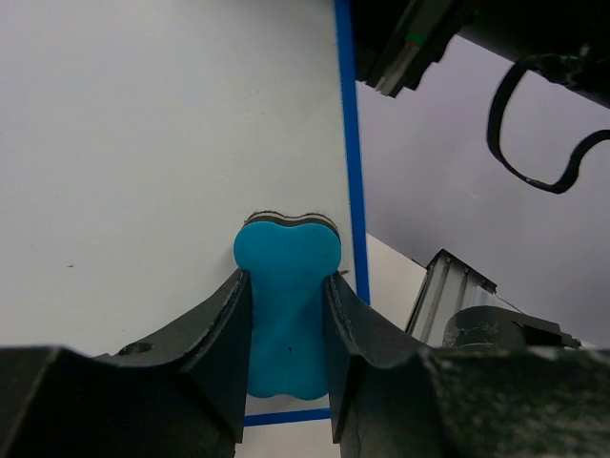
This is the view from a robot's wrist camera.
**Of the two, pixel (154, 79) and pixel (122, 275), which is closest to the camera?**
pixel (154, 79)

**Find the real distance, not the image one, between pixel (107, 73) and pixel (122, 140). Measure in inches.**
1.0

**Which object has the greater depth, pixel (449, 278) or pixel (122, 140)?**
pixel (449, 278)

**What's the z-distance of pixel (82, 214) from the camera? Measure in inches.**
6.0

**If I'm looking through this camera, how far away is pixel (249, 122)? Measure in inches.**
5.5

